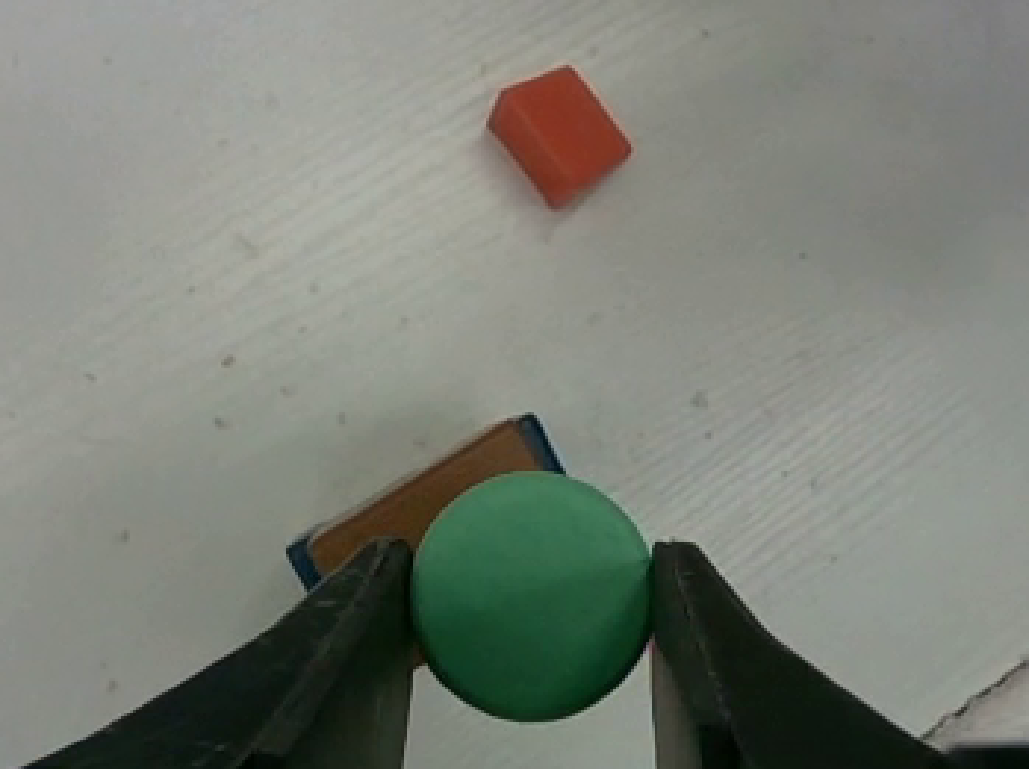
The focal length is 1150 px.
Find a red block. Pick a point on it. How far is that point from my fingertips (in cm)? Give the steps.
Where the fingertips would meet: at (521, 623), depth ≈ 14.8 cm
Red block: at (549, 116), depth ≈ 28.3 cm
Ahead = object depth − fingertip depth = 28.3 − 14.8 = 13.5 cm
Right of the fingertips ≈ 0.0 cm
Down from the fingertips ≈ -10.2 cm
Total distance = √(ahead² + right² + down²) = √(13.5² + 0.0² + (-10.2)²) = 16.9 cm
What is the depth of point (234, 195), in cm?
28.7
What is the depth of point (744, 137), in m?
0.315
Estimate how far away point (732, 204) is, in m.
0.314
